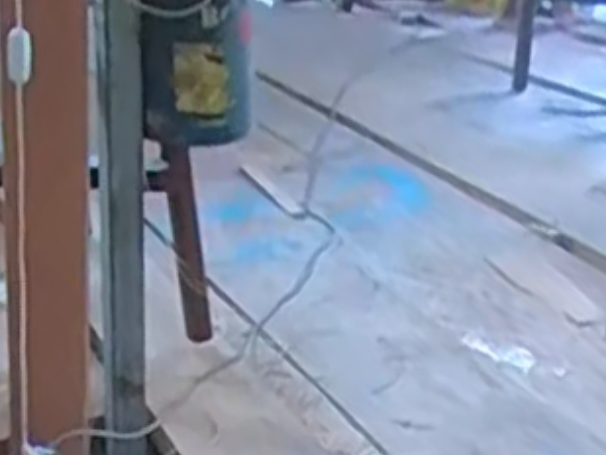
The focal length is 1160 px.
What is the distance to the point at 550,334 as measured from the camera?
2.119 m

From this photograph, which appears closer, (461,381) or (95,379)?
(95,379)

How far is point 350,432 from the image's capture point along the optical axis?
5.774 ft

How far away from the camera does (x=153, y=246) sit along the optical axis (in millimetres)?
1781

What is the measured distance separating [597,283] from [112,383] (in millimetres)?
1089

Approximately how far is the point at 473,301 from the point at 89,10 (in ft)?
3.615

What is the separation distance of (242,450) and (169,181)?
1.374 feet

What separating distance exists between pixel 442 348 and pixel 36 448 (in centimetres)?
82.3

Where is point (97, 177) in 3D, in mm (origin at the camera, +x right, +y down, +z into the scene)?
(-278, -68, 1550)

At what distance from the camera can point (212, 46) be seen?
1443mm

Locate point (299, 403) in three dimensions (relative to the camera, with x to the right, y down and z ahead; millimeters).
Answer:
(-6, 277, 1821)

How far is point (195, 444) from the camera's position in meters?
1.673

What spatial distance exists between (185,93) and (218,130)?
0.286 ft

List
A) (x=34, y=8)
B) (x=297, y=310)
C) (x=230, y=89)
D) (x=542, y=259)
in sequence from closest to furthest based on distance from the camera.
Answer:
(x=34, y=8), (x=230, y=89), (x=297, y=310), (x=542, y=259)

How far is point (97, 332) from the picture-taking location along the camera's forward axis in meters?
1.608

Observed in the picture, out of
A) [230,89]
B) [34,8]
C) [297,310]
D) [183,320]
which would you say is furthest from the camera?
[297,310]

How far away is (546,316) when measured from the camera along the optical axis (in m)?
2.193

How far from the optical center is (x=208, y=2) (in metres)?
1.418

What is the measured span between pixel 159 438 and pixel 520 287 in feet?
2.976

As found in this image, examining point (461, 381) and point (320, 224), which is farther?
point (320, 224)

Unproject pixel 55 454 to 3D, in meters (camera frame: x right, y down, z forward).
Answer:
(-0.322, 0.296, 1.493)

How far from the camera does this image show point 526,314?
86.38 inches
